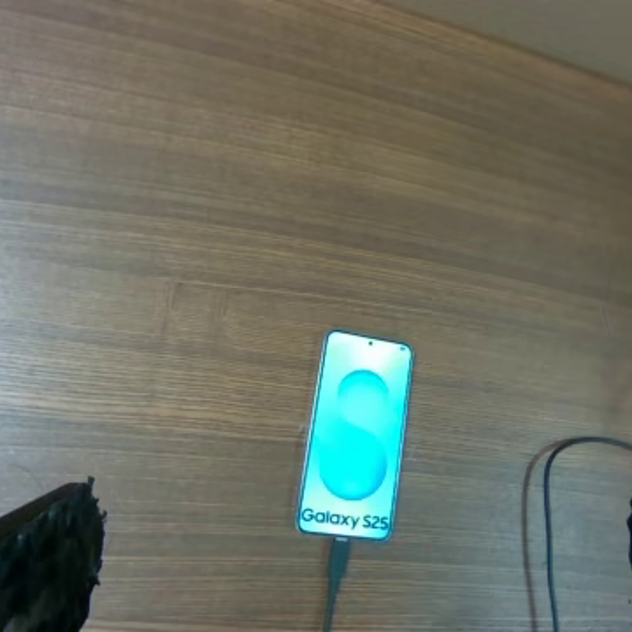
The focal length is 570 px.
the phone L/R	left
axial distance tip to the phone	27.4 cm
